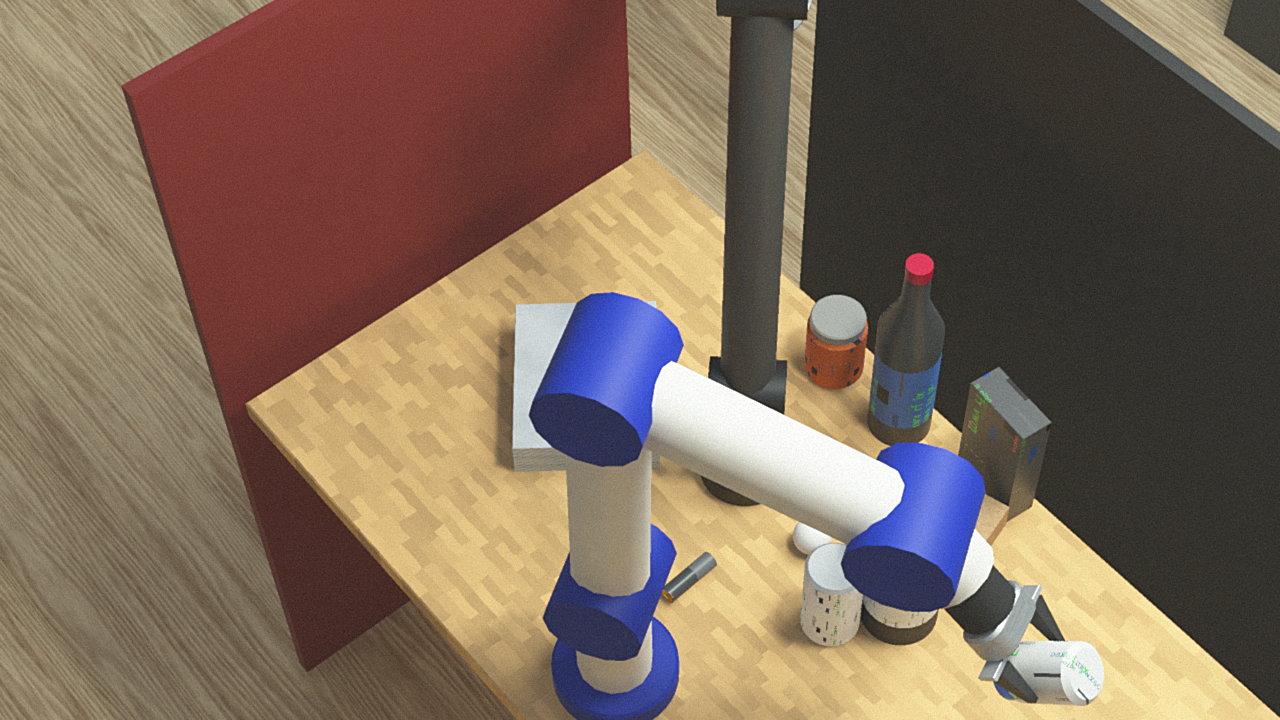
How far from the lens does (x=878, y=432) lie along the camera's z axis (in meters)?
2.58

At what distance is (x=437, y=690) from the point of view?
127.56 inches

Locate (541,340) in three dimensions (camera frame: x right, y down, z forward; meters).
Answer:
(-0.119, -0.024, 2.632)

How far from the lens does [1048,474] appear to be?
3.14 metres

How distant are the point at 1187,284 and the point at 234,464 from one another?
1585 millimetres

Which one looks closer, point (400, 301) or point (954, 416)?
point (400, 301)

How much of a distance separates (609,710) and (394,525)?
364 mm

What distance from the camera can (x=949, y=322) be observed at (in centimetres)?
313.1

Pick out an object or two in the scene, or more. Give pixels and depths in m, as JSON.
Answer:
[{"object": "jar", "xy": [1058, 672], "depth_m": 2.059}, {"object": "box", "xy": [1004, 440], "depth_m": 2.424}]

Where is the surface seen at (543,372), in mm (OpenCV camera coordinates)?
(-115, 15, 2604)

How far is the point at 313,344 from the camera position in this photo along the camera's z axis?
2.74 m

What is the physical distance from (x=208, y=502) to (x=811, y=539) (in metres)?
1.31

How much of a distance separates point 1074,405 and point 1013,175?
0.37 meters

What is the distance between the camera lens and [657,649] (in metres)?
2.40

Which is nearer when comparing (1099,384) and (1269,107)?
(1099,384)

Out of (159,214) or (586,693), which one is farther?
(159,214)

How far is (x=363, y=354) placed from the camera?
2.69 metres

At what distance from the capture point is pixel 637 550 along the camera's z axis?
7.043ft
